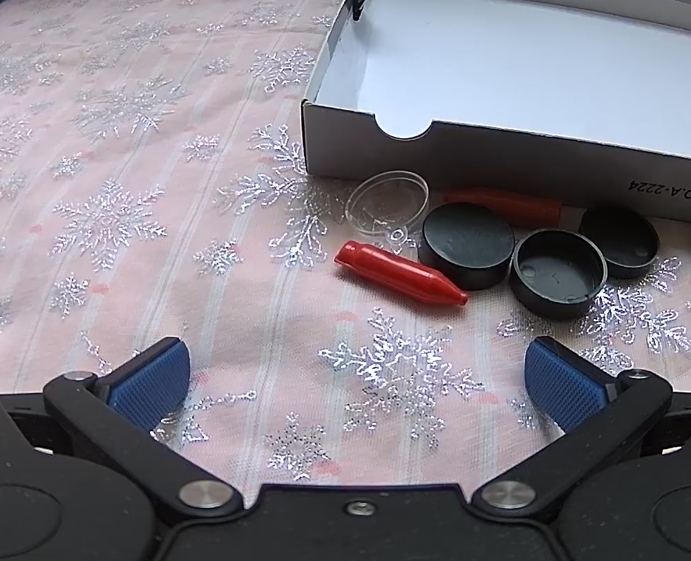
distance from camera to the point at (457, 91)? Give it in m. Relative to the camera, the point at (457, 91) sits at a depth of 0.239 meters.
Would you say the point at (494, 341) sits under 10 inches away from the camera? Yes.
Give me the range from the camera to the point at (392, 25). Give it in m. Seen from the camera, the point at (392, 25) lies at a depth of 0.284 meters.
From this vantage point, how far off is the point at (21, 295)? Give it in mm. The point at (21, 295) has a depth from the camera of 167 millimeters.
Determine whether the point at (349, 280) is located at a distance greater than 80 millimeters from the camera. Yes.
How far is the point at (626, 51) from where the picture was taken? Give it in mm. The range from the camera to the point at (626, 51) is 274 millimeters.
